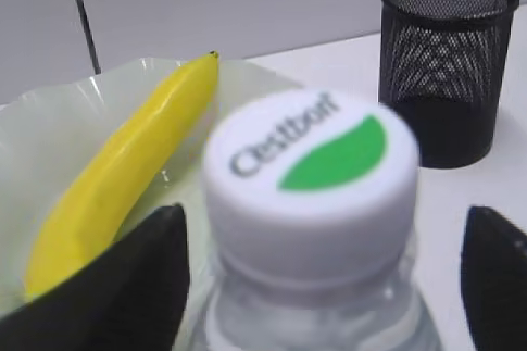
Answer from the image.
Operator: Trimming the image upward from its lower edge, which of the banana @ column 83, row 225 or the bottle @ column 309, row 171 is the first to be trimmed off? Format: JSON
Robot: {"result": "the banana"}
Operator: Scanning the image like a line of Arabic text, which would you come to first, the banana @ column 83, row 225 or the bottle @ column 309, row 171? Format: JSON
Robot: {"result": "the bottle"}
Operator: If this photo were printed and then turned round through a full circle, which side would the banana @ column 83, row 225 be on, left or right? Format: JSON
Robot: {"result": "left"}
Operator: Suppose a radar at the camera lens pinged once. Would the echo off the bottle @ column 309, row 171 arrive before the echo off the banana @ column 83, row 225? Format: JSON
Robot: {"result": "yes"}
